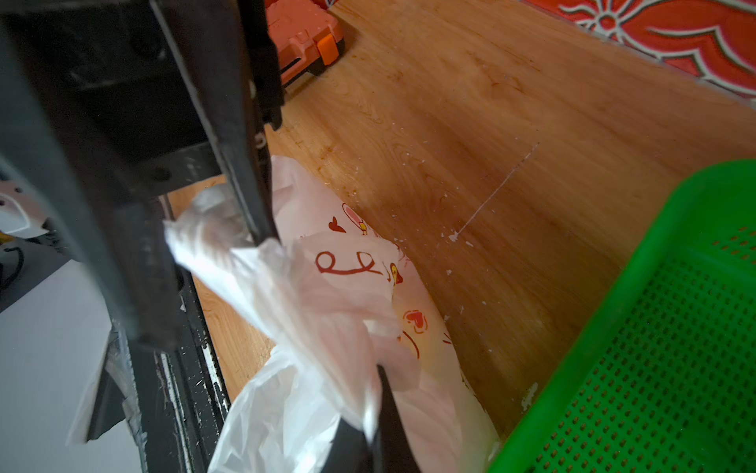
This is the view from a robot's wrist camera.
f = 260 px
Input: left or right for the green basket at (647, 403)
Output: For the green basket, it's right.
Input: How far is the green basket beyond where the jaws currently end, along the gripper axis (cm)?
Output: That'd be 9.0 cm.
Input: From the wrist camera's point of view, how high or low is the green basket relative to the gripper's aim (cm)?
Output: Estimate: 15.1 cm down.
